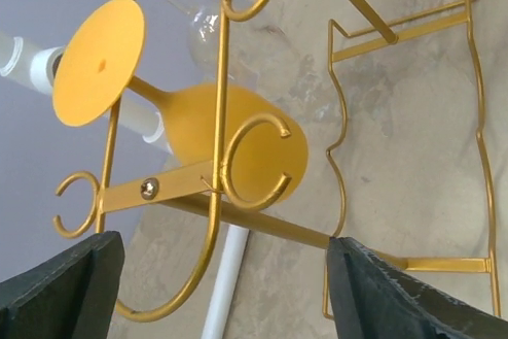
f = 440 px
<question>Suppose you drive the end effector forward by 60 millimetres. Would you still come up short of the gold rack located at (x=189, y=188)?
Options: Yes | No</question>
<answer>No</answer>
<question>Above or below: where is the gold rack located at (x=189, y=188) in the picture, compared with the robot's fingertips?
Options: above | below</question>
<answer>above</answer>
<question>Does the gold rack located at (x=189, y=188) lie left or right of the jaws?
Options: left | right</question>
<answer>left</answer>
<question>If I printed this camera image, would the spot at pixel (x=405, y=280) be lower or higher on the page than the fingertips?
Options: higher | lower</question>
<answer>lower</answer>
